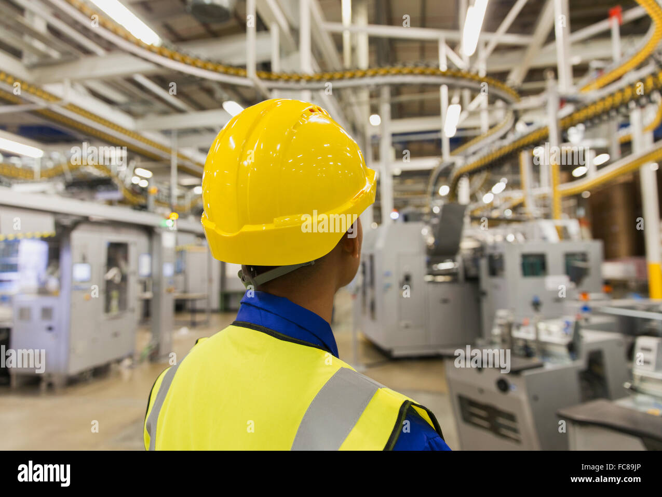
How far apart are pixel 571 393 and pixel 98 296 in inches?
232

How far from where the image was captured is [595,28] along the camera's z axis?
6656 mm

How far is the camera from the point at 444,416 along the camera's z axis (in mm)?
3883

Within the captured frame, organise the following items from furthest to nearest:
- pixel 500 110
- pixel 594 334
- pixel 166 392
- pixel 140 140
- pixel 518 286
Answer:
pixel 500 110
pixel 140 140
pixel 518 286
pixel 594 334
pixel 166 392

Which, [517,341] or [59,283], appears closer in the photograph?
[517,341]

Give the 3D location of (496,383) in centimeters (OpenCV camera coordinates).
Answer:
(112, 91, 241)

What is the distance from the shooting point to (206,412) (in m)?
0.66

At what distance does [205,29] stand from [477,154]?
549 cm

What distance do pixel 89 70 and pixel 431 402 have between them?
228 inches

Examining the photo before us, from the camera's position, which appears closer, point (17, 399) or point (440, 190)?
point (17, 399)

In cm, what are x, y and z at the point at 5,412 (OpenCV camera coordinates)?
(-379, 190, 412)

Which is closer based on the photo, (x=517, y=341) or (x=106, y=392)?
(x=517, y=341)

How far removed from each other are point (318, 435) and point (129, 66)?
495cm

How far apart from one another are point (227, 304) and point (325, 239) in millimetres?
11768

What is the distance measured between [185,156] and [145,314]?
590 centimetres

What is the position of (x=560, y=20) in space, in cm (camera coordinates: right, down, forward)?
(304, -302, 474)

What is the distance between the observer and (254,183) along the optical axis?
0.74 m

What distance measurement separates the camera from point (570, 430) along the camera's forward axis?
78.1 inches

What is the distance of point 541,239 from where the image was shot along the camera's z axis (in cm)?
472

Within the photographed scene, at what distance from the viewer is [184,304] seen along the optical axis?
12.1m

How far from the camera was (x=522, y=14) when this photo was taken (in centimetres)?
749

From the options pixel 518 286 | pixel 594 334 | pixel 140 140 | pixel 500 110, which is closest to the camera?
pixel 594 334

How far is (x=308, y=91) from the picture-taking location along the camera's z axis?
415cm
